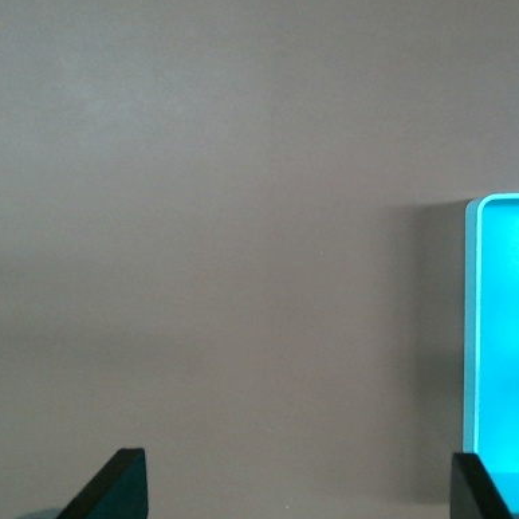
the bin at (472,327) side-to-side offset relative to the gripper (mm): right 131
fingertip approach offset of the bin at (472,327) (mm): 290
